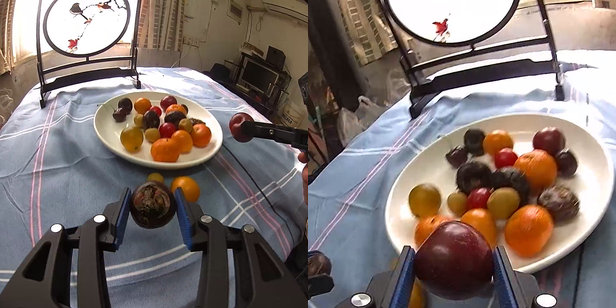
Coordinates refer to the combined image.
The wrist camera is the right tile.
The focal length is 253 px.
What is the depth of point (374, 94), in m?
1.56
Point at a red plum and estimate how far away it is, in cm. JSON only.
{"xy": [453, 264], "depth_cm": 11.0}
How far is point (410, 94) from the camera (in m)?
0.59
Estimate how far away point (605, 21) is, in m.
0.77
